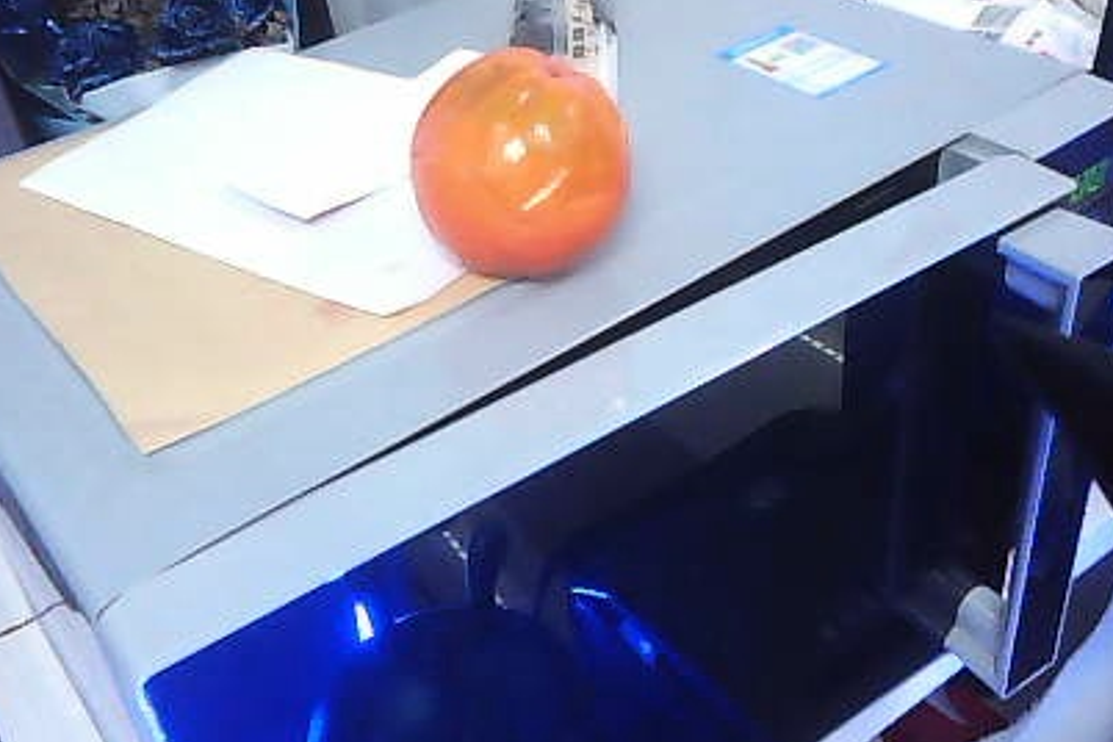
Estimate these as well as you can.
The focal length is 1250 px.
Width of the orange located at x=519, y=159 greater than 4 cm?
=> Yes
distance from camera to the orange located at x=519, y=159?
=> 405 mm
